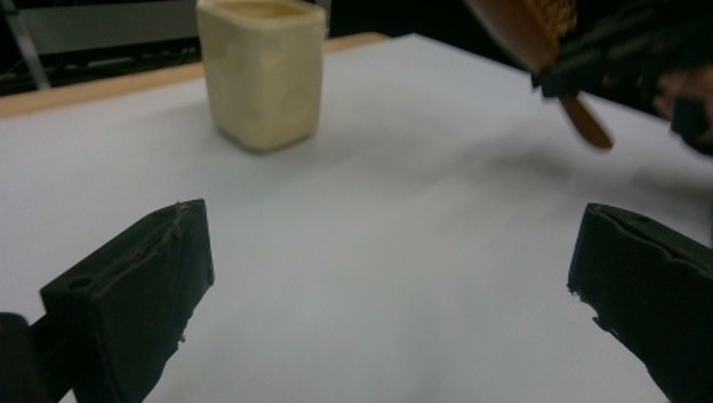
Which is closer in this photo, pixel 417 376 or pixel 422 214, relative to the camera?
pixel 417 376

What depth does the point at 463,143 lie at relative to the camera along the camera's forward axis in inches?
15.17

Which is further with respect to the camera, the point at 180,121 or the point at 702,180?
the point at 702,180

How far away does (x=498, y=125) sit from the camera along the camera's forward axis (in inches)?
17.01

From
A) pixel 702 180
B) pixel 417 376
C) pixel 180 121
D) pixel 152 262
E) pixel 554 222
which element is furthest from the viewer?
pixel 702 180

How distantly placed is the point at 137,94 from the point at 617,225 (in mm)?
436

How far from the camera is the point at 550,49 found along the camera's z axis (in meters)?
0.25

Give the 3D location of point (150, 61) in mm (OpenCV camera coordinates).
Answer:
(-1092, -748, 1922)

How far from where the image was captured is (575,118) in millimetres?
284

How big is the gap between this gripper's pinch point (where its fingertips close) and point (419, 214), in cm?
18.0

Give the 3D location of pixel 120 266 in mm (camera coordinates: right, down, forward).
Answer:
(-40, 11, 61)

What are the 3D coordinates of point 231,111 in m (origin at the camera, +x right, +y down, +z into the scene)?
(-0.106, -0.077, 0.309)

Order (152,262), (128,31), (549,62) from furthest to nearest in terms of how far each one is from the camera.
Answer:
(128,31) > (549,62) > (152,262)

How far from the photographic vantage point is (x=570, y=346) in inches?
8.28

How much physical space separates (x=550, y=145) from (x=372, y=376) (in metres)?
0.34

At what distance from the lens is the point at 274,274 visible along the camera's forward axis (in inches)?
8.85

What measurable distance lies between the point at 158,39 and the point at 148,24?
0.233ft

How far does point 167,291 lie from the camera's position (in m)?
0.07

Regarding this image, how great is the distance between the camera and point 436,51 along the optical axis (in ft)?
2.07

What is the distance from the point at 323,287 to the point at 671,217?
0.32 meters

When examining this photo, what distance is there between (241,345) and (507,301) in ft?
0.53

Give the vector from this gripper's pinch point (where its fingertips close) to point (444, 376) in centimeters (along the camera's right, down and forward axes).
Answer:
(3.6, 8.9, 7.6)

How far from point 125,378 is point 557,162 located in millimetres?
410

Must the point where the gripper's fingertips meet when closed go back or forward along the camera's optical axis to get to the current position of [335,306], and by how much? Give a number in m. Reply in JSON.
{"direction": "forward", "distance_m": 0.101}

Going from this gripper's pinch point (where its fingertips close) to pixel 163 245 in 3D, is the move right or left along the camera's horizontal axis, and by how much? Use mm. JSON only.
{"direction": "left", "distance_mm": 47}

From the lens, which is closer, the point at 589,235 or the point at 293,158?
the point at 589,235

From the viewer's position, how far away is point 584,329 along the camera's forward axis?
221 mm
